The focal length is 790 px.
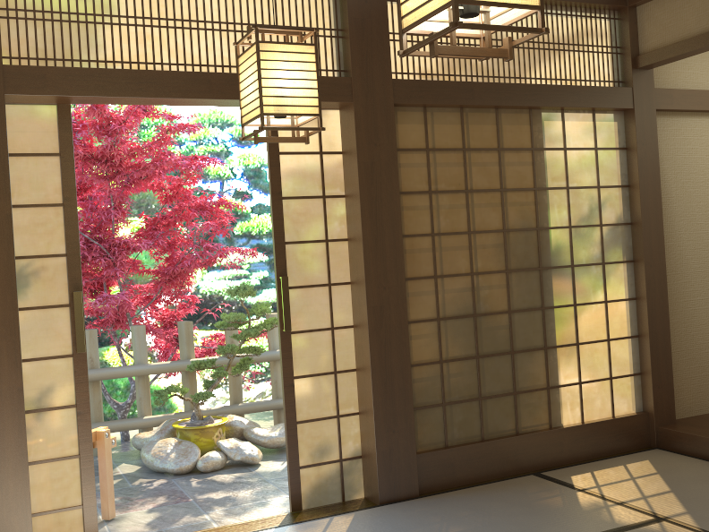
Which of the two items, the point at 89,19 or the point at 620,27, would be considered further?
the point at 620,27

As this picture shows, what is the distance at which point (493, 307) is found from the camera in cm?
486

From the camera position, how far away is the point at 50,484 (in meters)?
3.85

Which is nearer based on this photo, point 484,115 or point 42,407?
point 42,407

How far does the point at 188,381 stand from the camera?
6743mm

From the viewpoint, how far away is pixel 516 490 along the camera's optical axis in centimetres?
451

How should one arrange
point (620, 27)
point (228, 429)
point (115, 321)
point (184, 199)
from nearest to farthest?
1. point (620, 27)
2. point (228, 429)
3. point (115, 321)
4. point (184, 199)

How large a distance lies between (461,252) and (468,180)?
1.43 feet

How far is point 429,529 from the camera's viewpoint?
156 inches

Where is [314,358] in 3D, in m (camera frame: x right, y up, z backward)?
(-0.22, -0.52, -4.46)

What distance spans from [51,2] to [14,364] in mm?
1741

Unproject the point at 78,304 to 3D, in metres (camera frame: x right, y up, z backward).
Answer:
(-1.36, -0.19, -3.86)

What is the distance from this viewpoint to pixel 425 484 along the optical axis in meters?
4.58

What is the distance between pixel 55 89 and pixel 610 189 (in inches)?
137

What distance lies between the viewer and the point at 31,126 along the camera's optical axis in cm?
383

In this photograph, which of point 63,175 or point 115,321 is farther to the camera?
point 115,321

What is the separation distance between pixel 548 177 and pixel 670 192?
3.34 ft

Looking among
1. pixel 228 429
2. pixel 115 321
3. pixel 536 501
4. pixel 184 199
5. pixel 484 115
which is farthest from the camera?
pixel 184 199

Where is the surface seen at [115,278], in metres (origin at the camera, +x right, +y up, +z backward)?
(-2.12, -0.11, -6.97)

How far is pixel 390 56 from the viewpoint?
14.7 ft

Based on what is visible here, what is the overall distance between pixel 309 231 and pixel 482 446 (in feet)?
5.39

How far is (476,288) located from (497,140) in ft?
3.03

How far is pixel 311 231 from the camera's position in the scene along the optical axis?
447 centimetres
